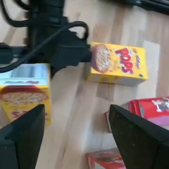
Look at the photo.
Please report the left/right offset of the red box at (158,110) from the gripper.
=> right: 11.1 centimeters
how far do the fingers have to go forward to get to the red box at (158,110)
=> approximately 7.4 centimeters
